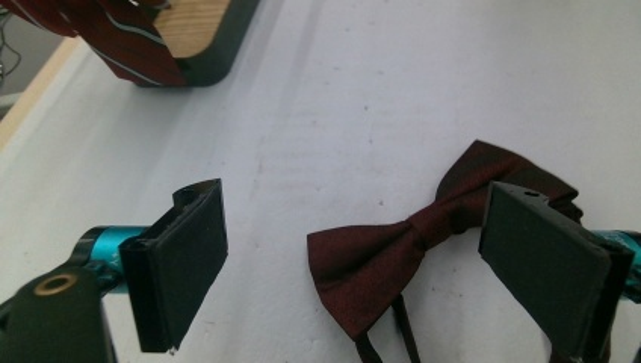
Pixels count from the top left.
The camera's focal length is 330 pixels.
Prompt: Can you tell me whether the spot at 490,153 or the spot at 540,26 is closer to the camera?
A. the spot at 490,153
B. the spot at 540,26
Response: A.

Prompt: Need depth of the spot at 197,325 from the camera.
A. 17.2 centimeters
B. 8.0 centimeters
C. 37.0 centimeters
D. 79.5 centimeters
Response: A.

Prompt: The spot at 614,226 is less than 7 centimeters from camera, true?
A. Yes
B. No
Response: B.

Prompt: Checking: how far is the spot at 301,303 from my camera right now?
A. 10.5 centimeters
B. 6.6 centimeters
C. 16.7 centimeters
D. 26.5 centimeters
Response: C.

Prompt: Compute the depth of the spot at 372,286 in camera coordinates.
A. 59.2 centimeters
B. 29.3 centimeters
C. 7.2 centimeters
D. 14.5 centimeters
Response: D.

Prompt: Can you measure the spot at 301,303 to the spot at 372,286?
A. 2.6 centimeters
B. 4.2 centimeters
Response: B.

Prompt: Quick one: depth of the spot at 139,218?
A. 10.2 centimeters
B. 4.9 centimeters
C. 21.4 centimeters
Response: C.

